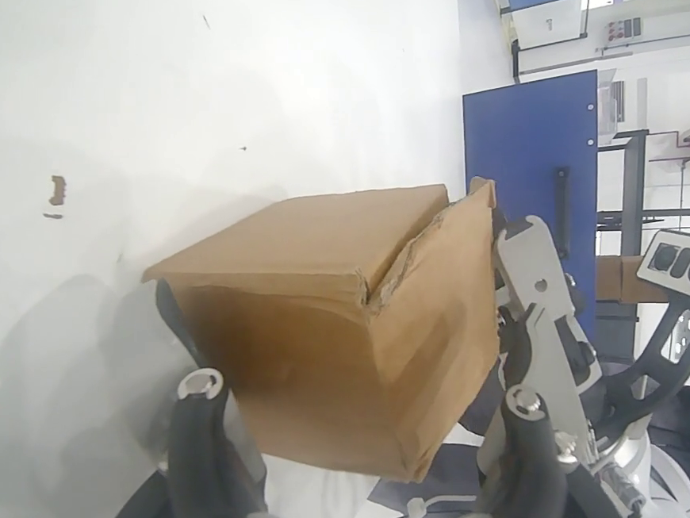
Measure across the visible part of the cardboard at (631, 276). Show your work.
Physical size ≈ 8.7 cm
Edge pixels: (631, 256), (631, 302)
Size in pixels = 302 − 256 = 46 px
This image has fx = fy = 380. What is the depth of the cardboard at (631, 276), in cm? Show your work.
Depth = focal length × physical size / size in pixels = 380 × 8.7 / 46 = 71.9 cm
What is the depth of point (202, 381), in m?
0.096
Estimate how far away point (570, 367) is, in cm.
18.9
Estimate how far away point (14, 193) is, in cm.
9.2
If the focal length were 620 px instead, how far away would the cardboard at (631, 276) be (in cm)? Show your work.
Depth = focal length × physical size / size in pixels = 620 × 8.7 / 46 = 117.3 cm
